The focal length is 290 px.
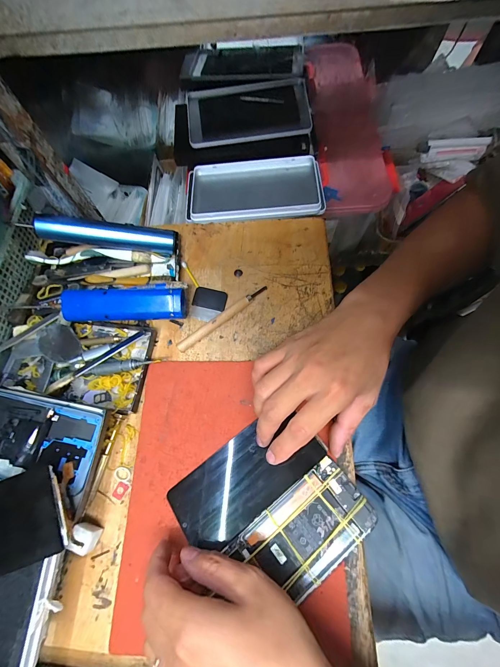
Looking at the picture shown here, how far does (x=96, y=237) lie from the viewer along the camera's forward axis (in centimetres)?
33.3

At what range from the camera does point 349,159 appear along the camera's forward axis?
44.4 cm

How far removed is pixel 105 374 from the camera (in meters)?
0.313

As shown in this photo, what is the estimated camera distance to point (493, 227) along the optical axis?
0.270m

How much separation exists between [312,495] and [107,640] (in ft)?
0.696

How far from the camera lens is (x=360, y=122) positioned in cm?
44.9

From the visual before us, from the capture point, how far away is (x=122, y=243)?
1.129 feet

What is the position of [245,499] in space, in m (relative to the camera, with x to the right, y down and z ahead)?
(-0.004, 0.154, 0.266)

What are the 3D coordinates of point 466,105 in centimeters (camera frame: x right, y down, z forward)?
(31.1, -32.8, 41.2)

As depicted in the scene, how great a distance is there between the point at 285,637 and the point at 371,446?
1.002ft

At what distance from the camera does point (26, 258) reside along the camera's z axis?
1.141 ft

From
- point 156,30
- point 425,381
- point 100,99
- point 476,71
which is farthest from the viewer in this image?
point 100,99

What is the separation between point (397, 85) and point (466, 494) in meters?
0.569

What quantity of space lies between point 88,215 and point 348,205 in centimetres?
34.5

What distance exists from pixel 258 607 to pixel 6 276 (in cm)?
39.6

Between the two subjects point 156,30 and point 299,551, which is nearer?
point 156,30

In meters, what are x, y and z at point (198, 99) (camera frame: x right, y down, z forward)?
(-0.077, -0.345, 0.422)

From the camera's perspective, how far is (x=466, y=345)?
0.282 metres

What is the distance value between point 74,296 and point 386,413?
0.437 m

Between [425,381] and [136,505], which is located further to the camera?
[425,381]

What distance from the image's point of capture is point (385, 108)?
440mm

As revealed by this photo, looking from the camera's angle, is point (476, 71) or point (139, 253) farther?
point (476, 71)

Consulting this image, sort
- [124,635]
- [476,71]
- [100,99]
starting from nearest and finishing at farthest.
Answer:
[124,635] < [476,71] < [100,99]
